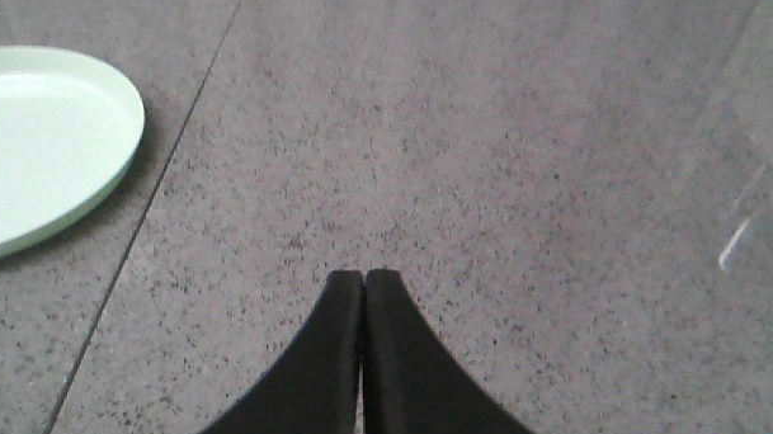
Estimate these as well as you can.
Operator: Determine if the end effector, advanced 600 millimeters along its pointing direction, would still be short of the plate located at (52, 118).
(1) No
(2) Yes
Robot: 1
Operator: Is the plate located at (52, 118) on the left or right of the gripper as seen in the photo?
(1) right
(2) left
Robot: 2
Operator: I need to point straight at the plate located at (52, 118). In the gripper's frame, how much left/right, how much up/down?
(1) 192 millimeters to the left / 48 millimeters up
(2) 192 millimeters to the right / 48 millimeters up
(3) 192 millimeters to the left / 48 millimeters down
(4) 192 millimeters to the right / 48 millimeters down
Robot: 3
